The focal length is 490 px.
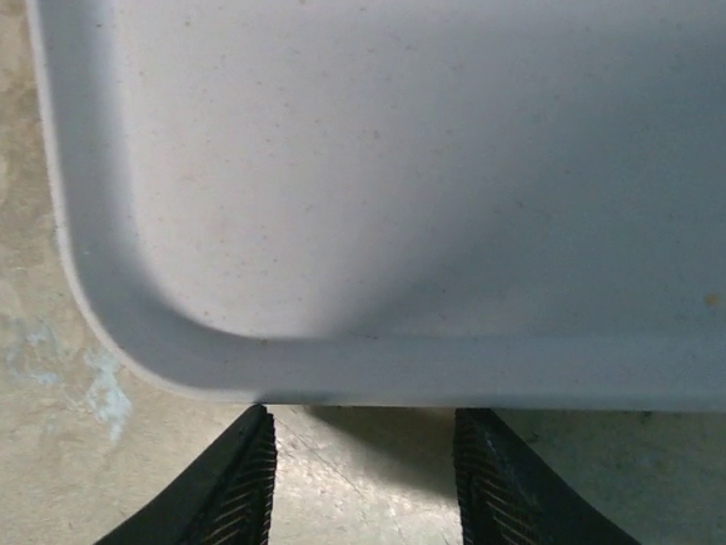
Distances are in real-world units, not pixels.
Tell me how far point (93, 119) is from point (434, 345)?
8.8cm

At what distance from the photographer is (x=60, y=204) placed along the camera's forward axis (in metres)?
0.102

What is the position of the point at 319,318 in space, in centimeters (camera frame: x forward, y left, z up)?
(10.0, 0.9, -0.9)

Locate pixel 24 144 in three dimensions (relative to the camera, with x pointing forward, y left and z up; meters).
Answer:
(0.121, 0.086, 0.032)

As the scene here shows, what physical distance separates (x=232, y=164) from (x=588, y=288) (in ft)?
0.241

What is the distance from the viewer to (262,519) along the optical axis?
0.092m

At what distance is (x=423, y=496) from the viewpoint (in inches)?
4.01

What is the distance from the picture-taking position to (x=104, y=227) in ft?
0.353

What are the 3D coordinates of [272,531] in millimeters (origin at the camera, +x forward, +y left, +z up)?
(113, 21, -60)

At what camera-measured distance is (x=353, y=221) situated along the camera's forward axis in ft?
0.315

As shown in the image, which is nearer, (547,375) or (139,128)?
(547,375)

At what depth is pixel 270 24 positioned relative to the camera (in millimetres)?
96

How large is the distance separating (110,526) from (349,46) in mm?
131

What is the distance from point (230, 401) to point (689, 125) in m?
0.094

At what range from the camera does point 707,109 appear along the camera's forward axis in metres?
0.077

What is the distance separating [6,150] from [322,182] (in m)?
0.089

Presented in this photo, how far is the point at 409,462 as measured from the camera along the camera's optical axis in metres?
0.102

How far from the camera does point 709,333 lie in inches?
3.20

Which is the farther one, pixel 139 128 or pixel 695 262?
pixel 139 128

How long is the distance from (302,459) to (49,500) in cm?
7.9
